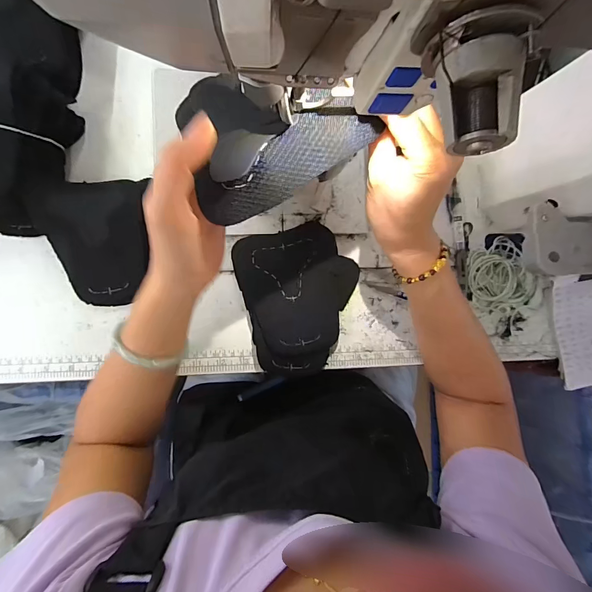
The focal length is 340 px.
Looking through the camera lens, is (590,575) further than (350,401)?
Yes

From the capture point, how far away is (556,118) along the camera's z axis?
318mm

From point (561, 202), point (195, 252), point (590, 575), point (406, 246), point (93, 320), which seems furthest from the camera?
point (590, 575)

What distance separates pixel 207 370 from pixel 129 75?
36.1cm

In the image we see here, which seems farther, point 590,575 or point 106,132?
point 590,575

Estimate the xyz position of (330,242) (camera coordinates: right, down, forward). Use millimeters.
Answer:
(38, -60, 382)

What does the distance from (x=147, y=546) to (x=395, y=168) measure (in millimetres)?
287

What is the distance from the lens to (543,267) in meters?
0.329

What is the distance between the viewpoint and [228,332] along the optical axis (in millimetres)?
390

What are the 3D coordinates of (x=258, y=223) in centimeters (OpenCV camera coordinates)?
(-4.2, -8.2, 38.4)

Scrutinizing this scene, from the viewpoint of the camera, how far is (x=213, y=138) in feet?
0.653

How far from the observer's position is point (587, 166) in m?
0.295

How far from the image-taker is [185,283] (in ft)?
0.800

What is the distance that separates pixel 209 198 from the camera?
0.717 feet

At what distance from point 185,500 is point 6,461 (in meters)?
0.507

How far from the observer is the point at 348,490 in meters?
0.253

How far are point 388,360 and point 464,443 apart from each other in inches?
4.38

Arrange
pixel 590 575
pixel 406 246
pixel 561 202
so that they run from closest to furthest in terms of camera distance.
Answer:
pixel 406 246, pixel 561 202, pixel 590 575

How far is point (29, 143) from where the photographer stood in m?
0.330

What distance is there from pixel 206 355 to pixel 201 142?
0.247 metres

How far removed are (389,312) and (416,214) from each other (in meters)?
0.181

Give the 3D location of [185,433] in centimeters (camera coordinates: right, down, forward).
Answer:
(-16.7, 20.8, 51.9)
